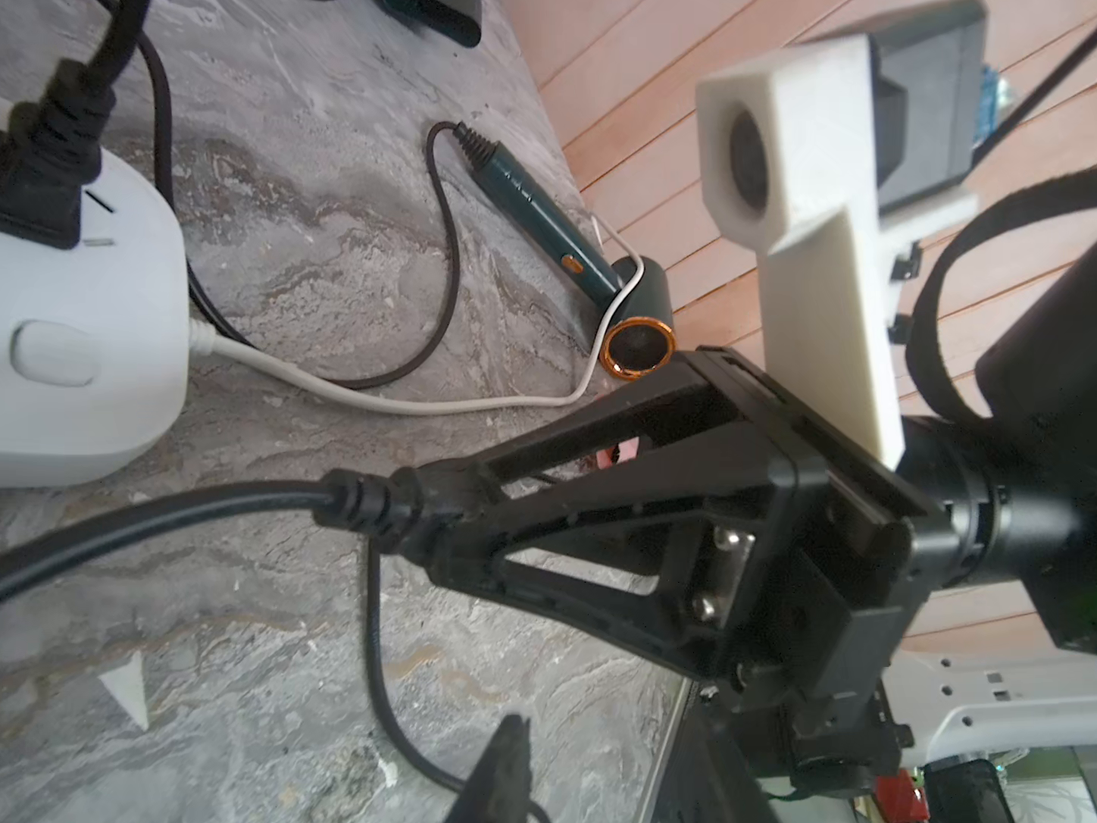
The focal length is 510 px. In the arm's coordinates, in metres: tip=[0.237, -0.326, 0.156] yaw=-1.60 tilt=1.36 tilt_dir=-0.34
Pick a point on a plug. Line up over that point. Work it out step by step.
Plug: pixel (39, 160)
Going straight down, the gripper lands at: (231, 805)
Error right in the image: about -0.124 m
Error up in the image: about 0.105 m
Image right, in the arm's axes = (cos(yaw), sin(yaw)) = (cos(-1.60), sin(-1.60)) = (-0.029, -1.000)
Image up, in the arm's axes = (-sin(yaw), cos(yaw)) = (1.000, -0.029)
Move = error right * image right + error up * image up = -0.124 * (-0.029, -1.000) + 0.105 * (1.000, -0.029) = (0.109, 0.121) m
Target = tip + move = (0.237, -0.326) + (0.109, 0.121) = (0.346, -0.205) m
Length of the move = sqrt(0.109^2 + 0.121^2) = 0.163 m
Lined up before moving (within 0.02 m)? 0.163 >= 0.02, so no
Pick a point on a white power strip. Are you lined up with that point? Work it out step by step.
White power strip: pixel (39, 337)
Going straight down, the gripper lands at: (231, 805)
Error right in the image: about -0.103 m
Error up in the image: about 0.079 m
Image right, in the arm's axes = (cos(yaw), sin(yaw)) = (cos(-1.60), sin(-1.60)) = (-0.029, -1.000)
Image up, in the arm's axes = (-sin(yaw), cos(yaw)) = (1.000, -0.029)
Move = error right * image right + error up * image up = -0.103 * (-0.029, -1.000) + 0.079 * (1.000, -0.029) = (0.082, 0.101) m
Target = tip + move = (0.237, -0.326) + (0.082, 0.101) = (0.319, -0.225) m
Length of the move = sqrt(0.082^2 + 0.101^2) = 0.130 m
Lined up (within 0.02 m)? 0.130 >= 0.02, so no
